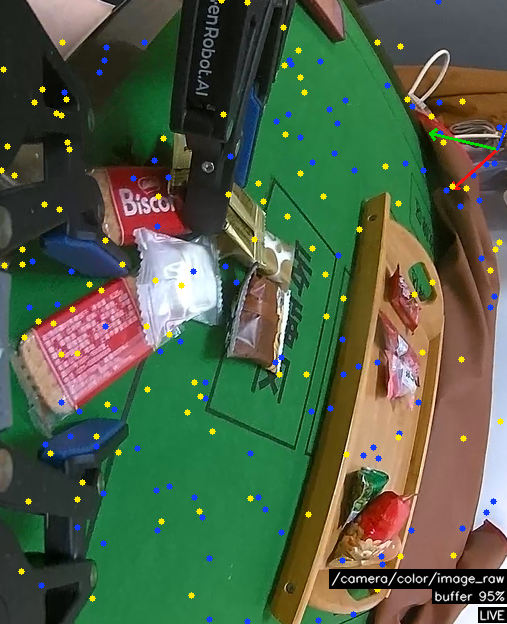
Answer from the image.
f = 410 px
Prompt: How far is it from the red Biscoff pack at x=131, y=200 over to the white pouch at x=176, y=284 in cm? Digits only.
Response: 4.1

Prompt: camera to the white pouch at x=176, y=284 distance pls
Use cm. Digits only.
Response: 16.3

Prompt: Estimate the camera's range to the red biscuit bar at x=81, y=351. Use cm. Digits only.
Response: 14.9

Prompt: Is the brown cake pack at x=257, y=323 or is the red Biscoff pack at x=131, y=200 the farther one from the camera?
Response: brown cake pack

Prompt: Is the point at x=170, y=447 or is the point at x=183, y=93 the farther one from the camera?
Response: point at x=170, y=447

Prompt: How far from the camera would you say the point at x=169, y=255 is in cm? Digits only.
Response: 16.2

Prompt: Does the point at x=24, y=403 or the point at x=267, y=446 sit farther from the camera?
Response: point at x=267, y=446

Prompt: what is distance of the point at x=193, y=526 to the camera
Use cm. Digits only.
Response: 19.9

